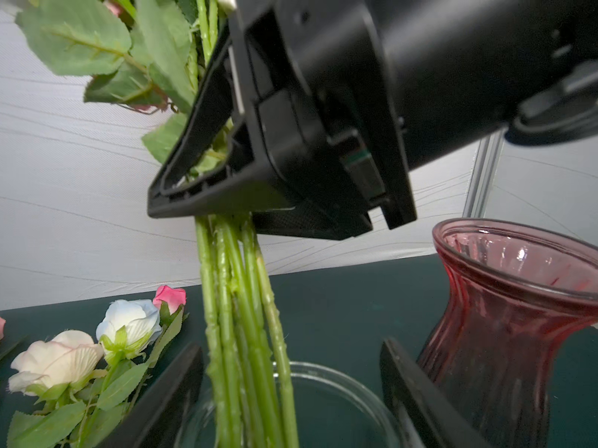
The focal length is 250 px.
Prompt: How far into the scene is the point at (115, 258), counting from the camera? I need it in centimeters. Reply in plain English.
Response: The camera sees the point at (115, 258) at a depth of 42.7 centimetres.

Prompt: which one closer to camera, the point at (29, 135) or the red vase at (506, 310)? Reply in plain English.
Response: The nearer to the camera, of the point at (29, 135) and the red vase at (506, 310), is the red vase at (506, 310).

Prompt: Could you work out the distance between the point at (29, 135) and the red vase at (506, 310)? I need it in centimeters. Reply in plain English.
Response: The straight-line distance between the point at (29, 135) and the red vase at (506, 310) is 56.8 centimetres.

Prompt: How far is it from the point at (464, 196) over to the point at (467, 184)? I need it in centimeters. Reply in plain English.
Response: In the real scene, the point at (464, 196) and the point at (467, 184) are separated by 2.9 centimetres, point to point.

